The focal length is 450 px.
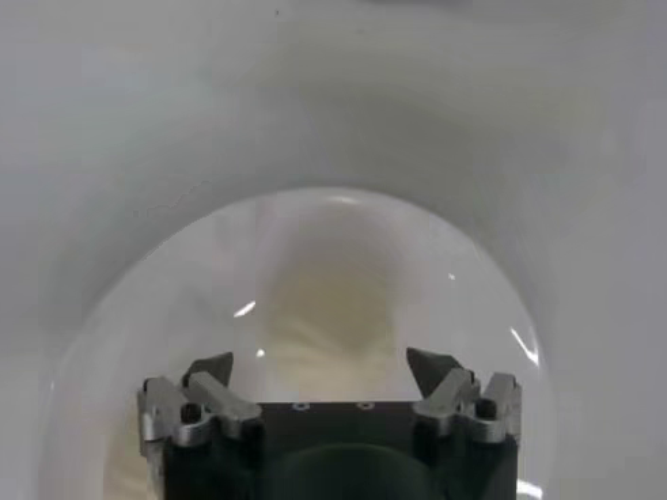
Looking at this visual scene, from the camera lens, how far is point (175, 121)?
25.1cm

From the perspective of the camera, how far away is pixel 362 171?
0.283 m

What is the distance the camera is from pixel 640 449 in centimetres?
35.7

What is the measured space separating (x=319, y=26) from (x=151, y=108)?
0.112m

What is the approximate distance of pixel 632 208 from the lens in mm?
344

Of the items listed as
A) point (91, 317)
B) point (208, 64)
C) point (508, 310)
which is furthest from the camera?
point (508, 310)

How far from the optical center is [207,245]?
0.796 ft

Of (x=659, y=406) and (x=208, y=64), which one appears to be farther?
(x=659, y=406)

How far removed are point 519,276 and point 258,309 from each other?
0.182 metres

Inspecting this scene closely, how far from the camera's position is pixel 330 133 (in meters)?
0.276

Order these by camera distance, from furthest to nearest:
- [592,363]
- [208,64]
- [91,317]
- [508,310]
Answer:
[592,363], [508,310], [208,64], [91,317]

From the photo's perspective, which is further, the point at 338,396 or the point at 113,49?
the point at 338,396

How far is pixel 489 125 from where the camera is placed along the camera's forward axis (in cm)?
30.7

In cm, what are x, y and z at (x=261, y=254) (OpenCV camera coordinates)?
(-4.2, 0.3, 25.6)

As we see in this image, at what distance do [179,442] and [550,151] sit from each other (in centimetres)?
30.0

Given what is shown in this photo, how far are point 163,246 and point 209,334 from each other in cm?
5.7

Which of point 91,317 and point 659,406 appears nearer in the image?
point 91,317

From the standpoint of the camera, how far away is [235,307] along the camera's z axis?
0.840ft

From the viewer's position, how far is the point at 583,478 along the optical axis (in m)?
0.342

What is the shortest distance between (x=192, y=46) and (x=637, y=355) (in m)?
0.381

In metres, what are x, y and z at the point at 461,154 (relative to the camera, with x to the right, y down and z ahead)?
(0.083, -0.063, 0.302)

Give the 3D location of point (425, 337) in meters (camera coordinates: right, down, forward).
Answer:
(0.059, 0.056, 0.292)

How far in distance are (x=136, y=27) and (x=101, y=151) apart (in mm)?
72
